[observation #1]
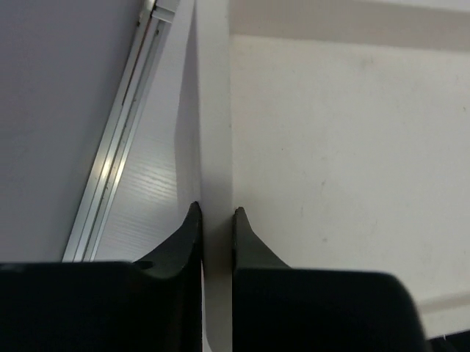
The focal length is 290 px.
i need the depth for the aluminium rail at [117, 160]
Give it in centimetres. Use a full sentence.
The aluminium rail at [117, 160] is at a depth of 38 centimetres.
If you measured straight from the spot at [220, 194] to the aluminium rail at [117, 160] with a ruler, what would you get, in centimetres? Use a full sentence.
Measured point to point, the spot at [220, 194] and the aluminium rail at [117, 160] are 30 centimetres apart.
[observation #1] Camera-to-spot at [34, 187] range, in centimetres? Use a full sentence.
In camera coordinates, the spot at [34, 187] has a depth of 25 centimetres.
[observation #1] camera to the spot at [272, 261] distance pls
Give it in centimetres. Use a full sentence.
The camera's distance to the spot at [272, 261] comes out to 8 centimetres.
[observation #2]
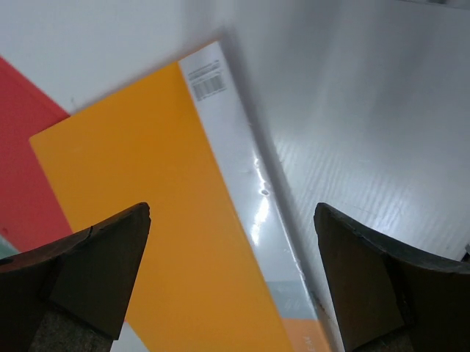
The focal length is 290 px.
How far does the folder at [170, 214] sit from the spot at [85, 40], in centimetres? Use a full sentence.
The 3D distance between the spot at [85, 40] and the folder at [170, 214] comes to 16 centimetres.
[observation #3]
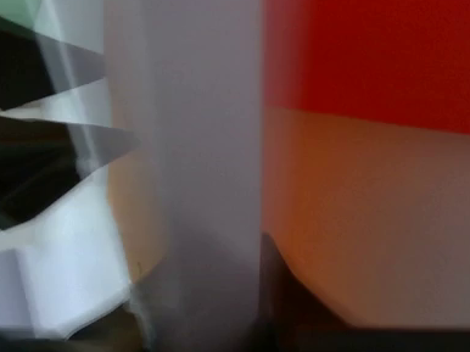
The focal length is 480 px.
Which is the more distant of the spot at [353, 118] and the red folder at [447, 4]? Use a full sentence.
From the camera's viewpoint, the farther of the spot at [353, 118] and the red folder at [447, 4] is the spot at [353, 118].
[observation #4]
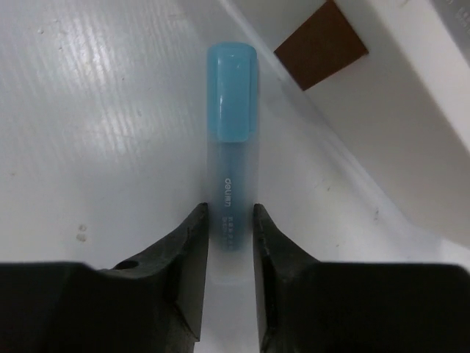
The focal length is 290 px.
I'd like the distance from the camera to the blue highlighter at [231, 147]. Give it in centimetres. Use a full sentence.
Measured from the camera, the blue highlighter at [231, 147] is 13 centimetres away.
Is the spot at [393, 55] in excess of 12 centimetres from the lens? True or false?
false
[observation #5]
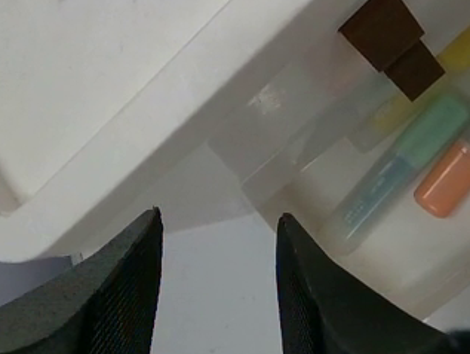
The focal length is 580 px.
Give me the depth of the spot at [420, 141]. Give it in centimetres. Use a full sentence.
Seen from the camera, the spot at [420, 141] lies at a depth of 35 centimetres.
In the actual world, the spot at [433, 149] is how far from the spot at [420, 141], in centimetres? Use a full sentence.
In the real scene, the spot at [433, 149] and the spot at [420, 141] are separated by 1 centimetre, point to point.
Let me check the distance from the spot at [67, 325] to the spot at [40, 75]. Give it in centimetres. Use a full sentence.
Between the spot at [67, 325] and the spot at [40, 75], the distance is 13 centimetres.
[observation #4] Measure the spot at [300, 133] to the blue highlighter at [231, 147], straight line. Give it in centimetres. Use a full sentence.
The distance separating the spot at [300, 133] and the blue highlighter at [231, 147] is roughly 4 centimetres.
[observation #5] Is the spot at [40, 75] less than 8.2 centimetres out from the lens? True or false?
false
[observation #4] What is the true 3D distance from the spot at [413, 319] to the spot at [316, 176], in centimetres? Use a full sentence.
From the spot at [413, 319] to the spot at [316, 176] it is 13 centimetres.
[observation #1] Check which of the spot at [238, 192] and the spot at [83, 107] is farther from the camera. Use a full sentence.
Between the spot at [238, 192] and the spot at [83, 107], the more distant from the lens is the spot at [83, 107].
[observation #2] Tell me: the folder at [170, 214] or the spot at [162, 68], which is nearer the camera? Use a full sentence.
Between the spot at [162, 68] and the folder at [170, 214], the nearer to the camera turns out to be the spot at [162, 68].
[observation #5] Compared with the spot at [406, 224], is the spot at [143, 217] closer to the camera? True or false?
true
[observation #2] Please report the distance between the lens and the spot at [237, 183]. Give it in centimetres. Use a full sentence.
The depth of the spot at [237, 183] is 23 centimetres.
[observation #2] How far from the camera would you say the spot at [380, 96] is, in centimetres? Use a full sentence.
The z-distance from the camera to the spot at [380, 96] is 17 centimetres.
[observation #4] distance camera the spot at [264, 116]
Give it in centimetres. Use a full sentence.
The estimated depth of the spot at [264, 116] from the camera is 15 centimetres.
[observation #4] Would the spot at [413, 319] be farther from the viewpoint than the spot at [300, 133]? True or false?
false
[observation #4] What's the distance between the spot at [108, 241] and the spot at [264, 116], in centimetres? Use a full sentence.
The spot at [108, 241] and the spot at [264, 116] sit about 10 centimetres from each other.
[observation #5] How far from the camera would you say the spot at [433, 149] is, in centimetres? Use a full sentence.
Relative to the camera, the spot at [433, 149] sits at a depth of 34 centimetres.
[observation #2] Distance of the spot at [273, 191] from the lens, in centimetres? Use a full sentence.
The estimated depth of the spot at [273, 191] from the camera is 21 centimetres.
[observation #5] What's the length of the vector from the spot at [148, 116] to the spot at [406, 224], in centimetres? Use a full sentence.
The vector from the spot at [148, 116] to the spot at [406, 224] has a length of 26 centimetres.
